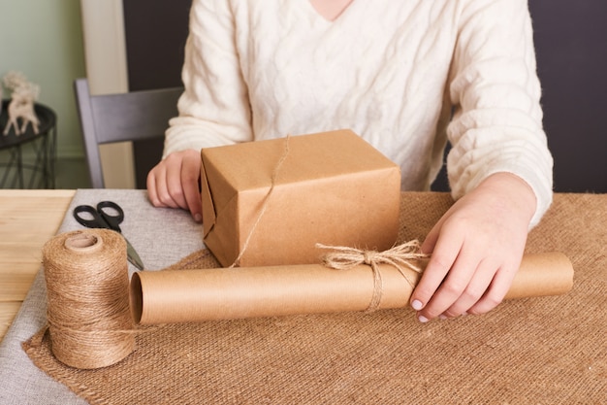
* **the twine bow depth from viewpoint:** 88.1 cm.
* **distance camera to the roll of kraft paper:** 85.7 cm.
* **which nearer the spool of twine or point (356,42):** The spool of twine.
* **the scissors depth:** 104.1 cm.
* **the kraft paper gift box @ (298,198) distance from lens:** 91.4 cm.
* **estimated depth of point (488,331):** 90.6 cm.
